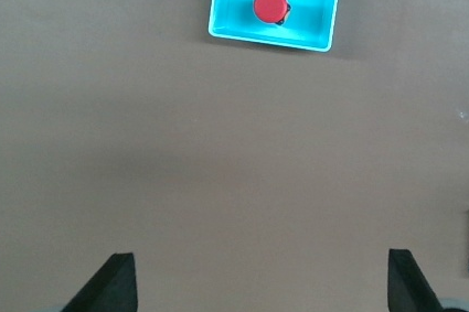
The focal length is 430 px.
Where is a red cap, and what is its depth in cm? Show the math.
Position in the image: (269, 1)
Opposite edges: (254, 6), (287, 6)
Apparent size = 287 - 254 = 33 px
Physical size ≈ 3.8 cm
Distance from the camera = focal length × physical size / apparent size = 430 × 3.8 / 33 = 49.5 cm
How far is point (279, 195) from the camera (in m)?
0.594
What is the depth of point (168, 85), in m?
0.576
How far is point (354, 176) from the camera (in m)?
0.591
